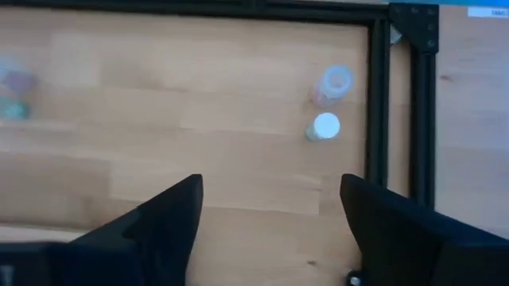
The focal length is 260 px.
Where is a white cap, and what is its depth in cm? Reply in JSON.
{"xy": [326, 123], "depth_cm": 26.0}
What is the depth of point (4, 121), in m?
0.33
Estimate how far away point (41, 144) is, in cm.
32.9
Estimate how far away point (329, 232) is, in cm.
31.0
